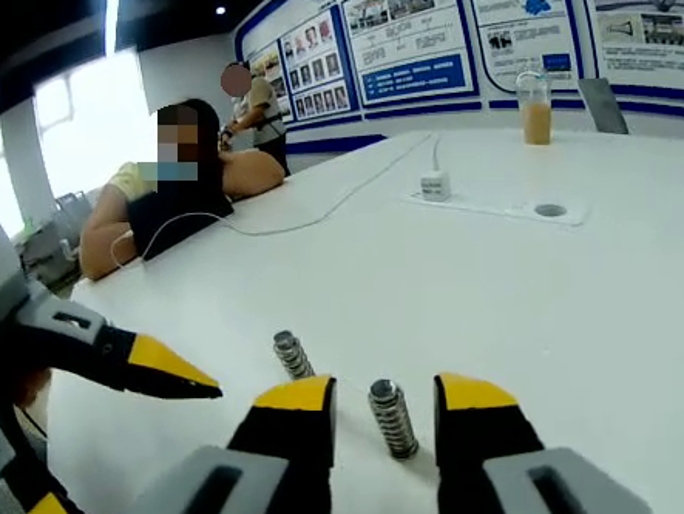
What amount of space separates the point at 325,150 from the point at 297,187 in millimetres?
3077

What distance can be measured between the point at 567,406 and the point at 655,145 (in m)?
0.754

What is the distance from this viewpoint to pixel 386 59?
7.635ft

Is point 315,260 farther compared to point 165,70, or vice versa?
point 165,70

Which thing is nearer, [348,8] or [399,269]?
[399,269]

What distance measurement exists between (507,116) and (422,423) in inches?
88.59

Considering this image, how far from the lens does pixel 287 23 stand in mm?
2953

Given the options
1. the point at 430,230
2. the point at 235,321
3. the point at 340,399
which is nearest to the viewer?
the point at 340,399

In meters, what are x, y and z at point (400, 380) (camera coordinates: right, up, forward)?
(0.036, -0.081, 0.199)

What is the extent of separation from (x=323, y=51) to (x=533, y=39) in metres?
2.096

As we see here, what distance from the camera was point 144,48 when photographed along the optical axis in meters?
3.266

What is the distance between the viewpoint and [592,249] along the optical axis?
0.246m

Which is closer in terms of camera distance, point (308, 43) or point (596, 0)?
point (596, 0)

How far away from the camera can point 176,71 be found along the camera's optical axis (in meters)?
3.706

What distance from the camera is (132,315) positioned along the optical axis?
0.368 m

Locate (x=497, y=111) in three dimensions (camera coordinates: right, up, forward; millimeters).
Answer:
(1054, 990, 1880)

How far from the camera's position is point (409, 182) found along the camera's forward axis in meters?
0.565

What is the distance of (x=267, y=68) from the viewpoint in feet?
11.943

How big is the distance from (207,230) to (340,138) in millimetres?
2942

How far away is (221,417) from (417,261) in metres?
0.231

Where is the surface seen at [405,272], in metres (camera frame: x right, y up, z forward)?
(0.061, -0.015, 0.310)

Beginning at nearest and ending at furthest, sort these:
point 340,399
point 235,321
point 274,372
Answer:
point 340,399
point 274,372
point 235,321

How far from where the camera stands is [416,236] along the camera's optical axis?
37.0cm
